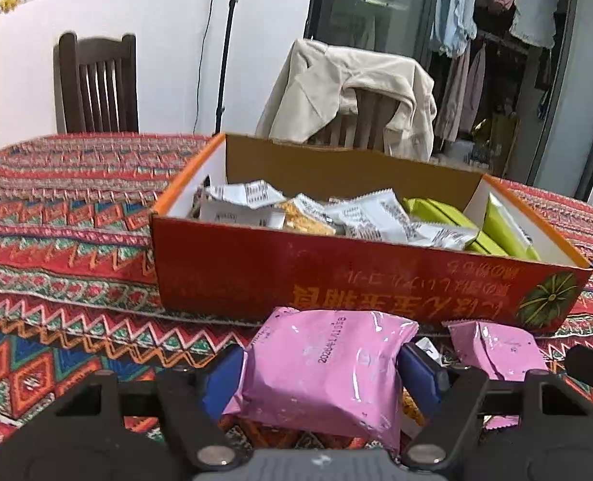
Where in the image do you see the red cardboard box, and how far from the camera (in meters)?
(326, 279), 0.215 meters

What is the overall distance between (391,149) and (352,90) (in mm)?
240

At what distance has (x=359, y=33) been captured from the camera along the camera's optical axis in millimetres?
1788

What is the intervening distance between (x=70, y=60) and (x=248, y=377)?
853 millimetres

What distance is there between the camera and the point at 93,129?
81.5 cm

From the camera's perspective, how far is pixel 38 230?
0.29 m

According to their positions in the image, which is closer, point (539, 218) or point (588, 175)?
point (539, 218)

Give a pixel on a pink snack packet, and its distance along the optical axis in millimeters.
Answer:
[326,370], 130 millimeters

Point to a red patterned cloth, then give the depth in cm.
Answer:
(61, 231), 30.1 cm

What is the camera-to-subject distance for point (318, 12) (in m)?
1.66

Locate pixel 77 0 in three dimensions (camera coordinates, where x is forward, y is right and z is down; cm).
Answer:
(61.4, -54.8, -59.6)

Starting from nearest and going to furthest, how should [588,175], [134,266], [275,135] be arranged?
[134,266], [275,135], [588,175]

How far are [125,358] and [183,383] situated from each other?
125mm

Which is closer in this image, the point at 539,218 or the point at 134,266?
the point at 134,266

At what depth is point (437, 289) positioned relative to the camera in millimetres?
219

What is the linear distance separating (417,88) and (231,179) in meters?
0.93

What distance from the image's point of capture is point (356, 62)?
1071mm

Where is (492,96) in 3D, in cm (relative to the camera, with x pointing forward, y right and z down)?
(316.2, 201.4, -154.8)

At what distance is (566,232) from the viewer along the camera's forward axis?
491mm

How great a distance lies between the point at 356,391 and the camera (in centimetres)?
12.1
